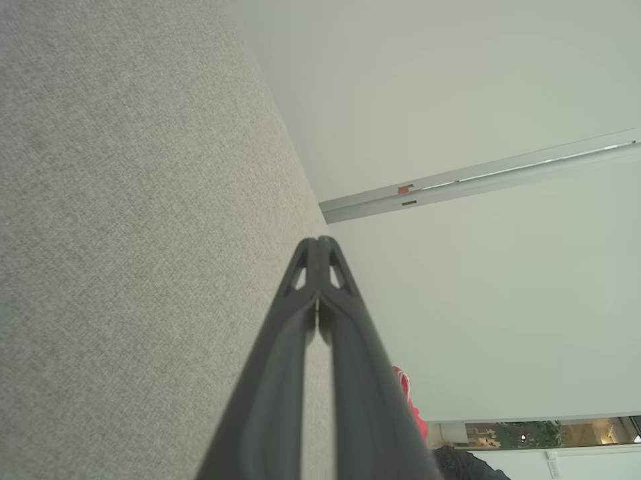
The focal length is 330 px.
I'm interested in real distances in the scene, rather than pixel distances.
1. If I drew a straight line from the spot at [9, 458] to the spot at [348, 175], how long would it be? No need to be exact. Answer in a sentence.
My estimate is 74 centimeters.
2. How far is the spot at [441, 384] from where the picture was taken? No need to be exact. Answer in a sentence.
It's about 113 centimeters away.
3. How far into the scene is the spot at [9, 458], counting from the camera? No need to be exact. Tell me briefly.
About 12 centimeters.
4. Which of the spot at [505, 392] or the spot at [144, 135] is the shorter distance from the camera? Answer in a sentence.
The spot at [144, 135] sits closer.
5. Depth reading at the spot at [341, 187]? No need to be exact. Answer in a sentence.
It's 81 centimeters away.
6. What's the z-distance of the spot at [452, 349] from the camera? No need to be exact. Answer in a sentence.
It's about 104 centimeters away.
